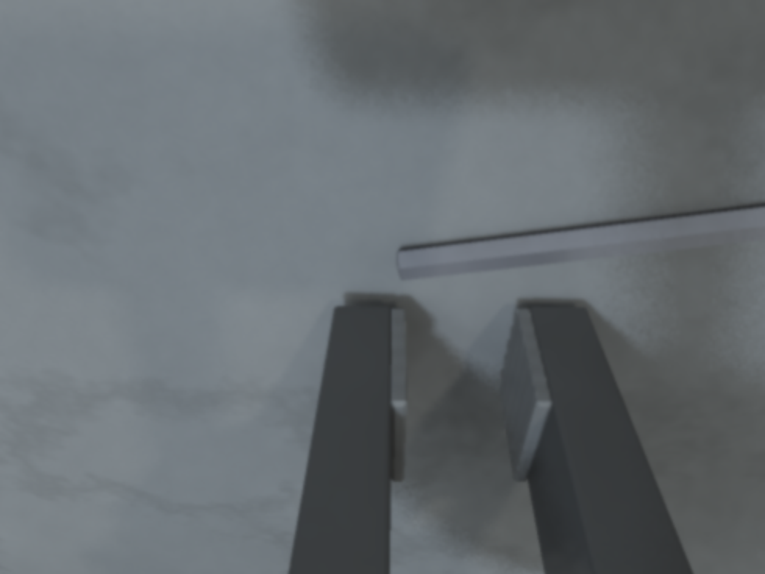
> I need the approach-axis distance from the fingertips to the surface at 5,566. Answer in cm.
Around 1.4 cm to go.
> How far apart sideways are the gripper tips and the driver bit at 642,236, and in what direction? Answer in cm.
2.2 cm right, more or less.
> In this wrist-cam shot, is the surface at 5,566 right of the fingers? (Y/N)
N
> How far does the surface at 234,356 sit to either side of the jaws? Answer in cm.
Just about 3.8 cm left.
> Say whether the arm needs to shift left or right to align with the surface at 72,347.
For the surface at 72,347, it's left.
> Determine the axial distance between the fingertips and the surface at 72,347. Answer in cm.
I'd say 0.7 cm.
